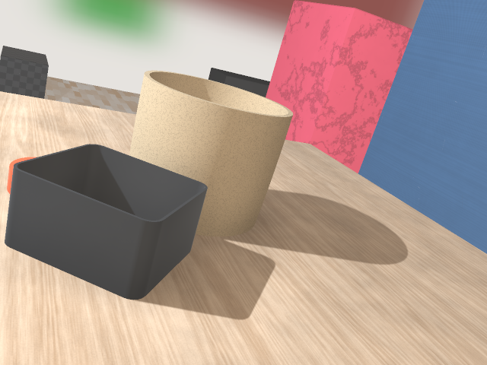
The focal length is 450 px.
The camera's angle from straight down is 72°.
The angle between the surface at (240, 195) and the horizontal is 88°.
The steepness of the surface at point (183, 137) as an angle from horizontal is 89°.
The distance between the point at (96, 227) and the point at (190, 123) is 0.115 m.
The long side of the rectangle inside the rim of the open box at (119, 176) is 0.098 m.
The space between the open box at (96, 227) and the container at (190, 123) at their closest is 0.012 m.
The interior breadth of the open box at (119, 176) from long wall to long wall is 0.087 m.
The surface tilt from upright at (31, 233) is 0°.
